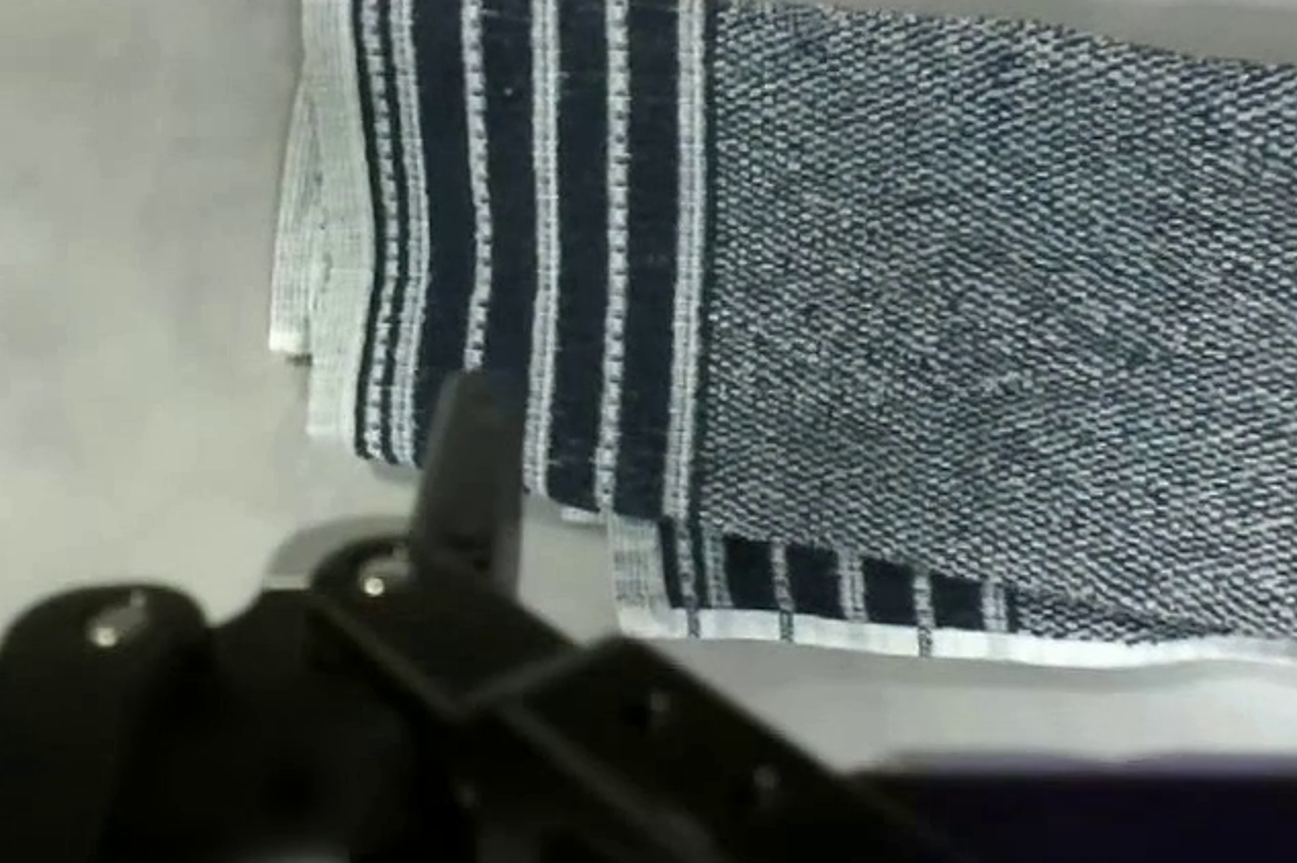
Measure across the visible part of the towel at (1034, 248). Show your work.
Real size ≈ 17.7 cm
Endpoints: (993, 654), (1057, 28)
Apparent size = √((1057 − 993)² + (654 − 28)²) = 629 px
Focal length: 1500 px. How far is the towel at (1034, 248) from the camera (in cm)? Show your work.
Depth = focal length × real size / apparent size = 1500 × 17.7 / 629 = 42.2 cm
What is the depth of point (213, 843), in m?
0.11
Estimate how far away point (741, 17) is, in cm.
40.9
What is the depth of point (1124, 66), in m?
0.40
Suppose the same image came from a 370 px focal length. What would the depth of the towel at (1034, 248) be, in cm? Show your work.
Depth = focal length × real size / apparent size = 370 × 17.7 / 629 = 10.4 cm
